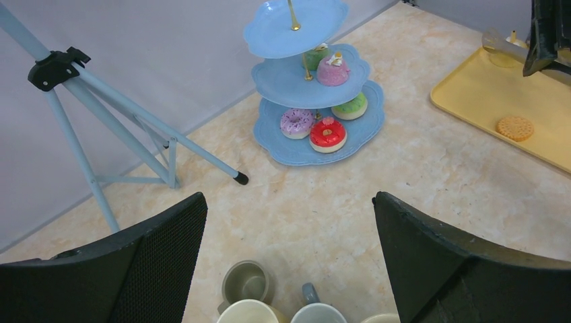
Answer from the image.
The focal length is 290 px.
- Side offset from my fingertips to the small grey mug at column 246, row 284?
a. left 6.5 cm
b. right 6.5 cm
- a. left 6.5 cm
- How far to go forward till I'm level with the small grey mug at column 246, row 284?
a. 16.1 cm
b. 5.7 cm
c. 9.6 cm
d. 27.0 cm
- b. 5.7 cm
